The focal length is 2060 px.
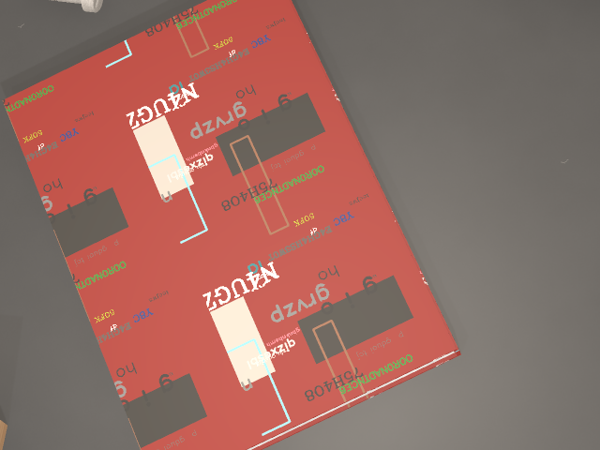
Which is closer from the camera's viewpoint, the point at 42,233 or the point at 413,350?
the point at 413,350

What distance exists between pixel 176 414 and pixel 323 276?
0.096m

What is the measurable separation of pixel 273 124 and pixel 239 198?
0.137ft

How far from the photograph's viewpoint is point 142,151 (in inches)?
40.65

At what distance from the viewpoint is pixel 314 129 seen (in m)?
1.016

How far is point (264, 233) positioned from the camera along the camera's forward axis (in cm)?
100.1

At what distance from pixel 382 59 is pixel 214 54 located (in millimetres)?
85

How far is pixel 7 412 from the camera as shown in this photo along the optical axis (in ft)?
3.311

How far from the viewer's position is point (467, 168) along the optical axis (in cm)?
100.1

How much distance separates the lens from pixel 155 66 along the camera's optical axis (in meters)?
1.048

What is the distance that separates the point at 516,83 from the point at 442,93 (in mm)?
36

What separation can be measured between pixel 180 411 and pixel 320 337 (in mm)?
75

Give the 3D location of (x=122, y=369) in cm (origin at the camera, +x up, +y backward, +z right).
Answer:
(-7.0, -99.3, -8.6)

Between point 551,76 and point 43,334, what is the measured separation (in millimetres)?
281

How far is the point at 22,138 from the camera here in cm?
105.0

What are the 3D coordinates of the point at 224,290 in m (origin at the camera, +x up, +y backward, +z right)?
(-0.032, -0.996, -0.037)

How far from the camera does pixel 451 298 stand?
979 mm

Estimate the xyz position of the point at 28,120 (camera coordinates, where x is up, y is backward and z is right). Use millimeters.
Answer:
(54, -1053, -139)

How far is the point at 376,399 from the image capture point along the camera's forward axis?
97.0cm
